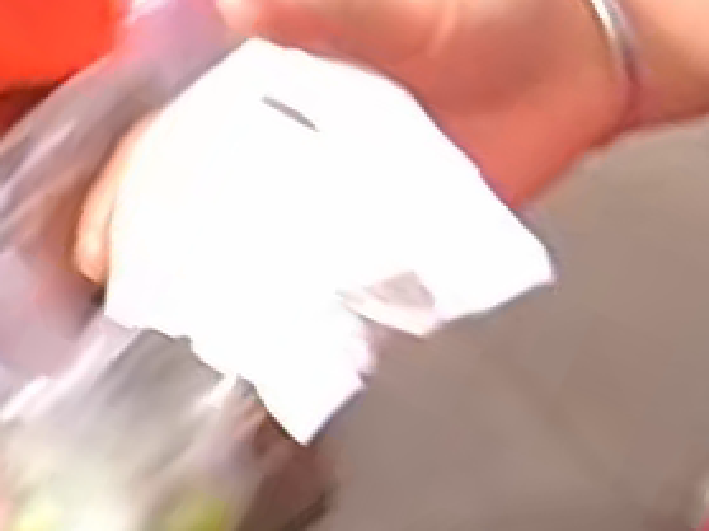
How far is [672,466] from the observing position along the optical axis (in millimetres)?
1356

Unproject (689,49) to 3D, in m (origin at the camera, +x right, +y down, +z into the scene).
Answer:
(0.085, -0.055, 0.405)

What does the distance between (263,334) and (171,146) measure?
0.174 feet

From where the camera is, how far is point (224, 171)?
0.392 metres

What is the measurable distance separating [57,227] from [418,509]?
2.342 ft

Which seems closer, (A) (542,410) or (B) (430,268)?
(B) (430,268)

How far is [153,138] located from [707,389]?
1.037m

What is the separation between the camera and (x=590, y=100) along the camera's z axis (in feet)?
1.322

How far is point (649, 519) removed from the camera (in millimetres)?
1353

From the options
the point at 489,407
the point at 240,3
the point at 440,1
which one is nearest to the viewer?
the point at 240,3

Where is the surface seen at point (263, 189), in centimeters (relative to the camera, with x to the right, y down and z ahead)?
(-2.3, -1.9, 39.4)

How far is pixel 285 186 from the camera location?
395 millimetres

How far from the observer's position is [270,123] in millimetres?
394

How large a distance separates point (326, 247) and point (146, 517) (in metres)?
0.316

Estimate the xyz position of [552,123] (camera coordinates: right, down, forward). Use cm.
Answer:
(5.0, -3.6, 40.2)

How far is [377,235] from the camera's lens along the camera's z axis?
398mm

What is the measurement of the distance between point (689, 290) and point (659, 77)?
38.29 inches

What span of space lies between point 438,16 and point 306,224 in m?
0.062

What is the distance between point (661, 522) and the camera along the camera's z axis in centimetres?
135.0

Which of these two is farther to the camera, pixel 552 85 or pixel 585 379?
pixel 585 379

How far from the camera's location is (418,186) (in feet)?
1.303

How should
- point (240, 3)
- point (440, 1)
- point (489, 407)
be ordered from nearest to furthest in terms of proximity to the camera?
1. point (240, 3)
2. point (440, 1)
3. point (489, 407)

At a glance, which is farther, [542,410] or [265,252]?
[542,410]
